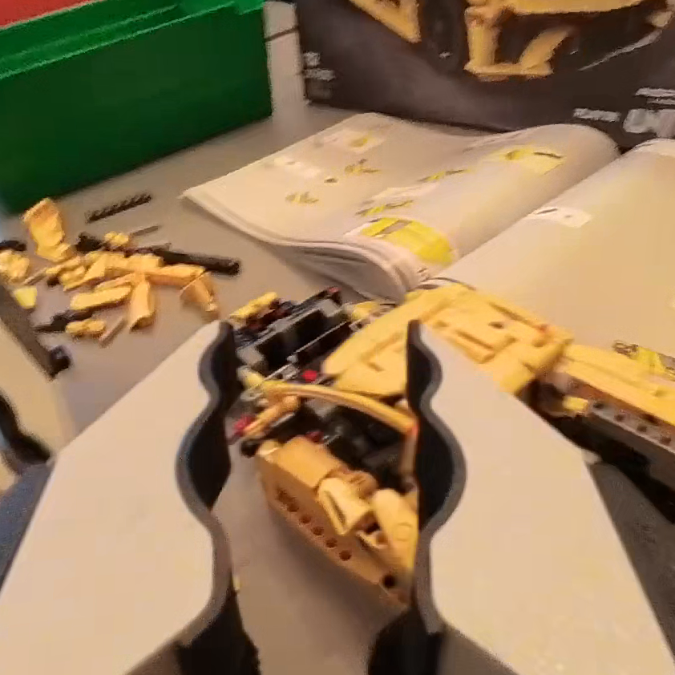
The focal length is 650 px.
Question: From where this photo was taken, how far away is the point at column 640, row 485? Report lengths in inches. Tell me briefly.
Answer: Approximately 8.6 inches.

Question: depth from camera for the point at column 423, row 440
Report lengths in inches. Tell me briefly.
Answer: The point at column 423, row 440 sits about 4.1 inches away.

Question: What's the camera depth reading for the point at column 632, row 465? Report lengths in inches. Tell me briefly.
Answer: Its depth is about 8.6 inches.

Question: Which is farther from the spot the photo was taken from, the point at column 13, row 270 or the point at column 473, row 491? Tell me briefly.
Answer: Farther: the point at column 13, row 270

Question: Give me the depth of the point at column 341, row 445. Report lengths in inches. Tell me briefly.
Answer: Maybe 9.3 inches.

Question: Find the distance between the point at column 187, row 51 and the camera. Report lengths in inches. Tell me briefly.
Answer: Estimated at 22.5 inches.

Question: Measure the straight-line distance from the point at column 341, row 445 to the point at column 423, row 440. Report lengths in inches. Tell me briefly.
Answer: Just about 5.3 inches.

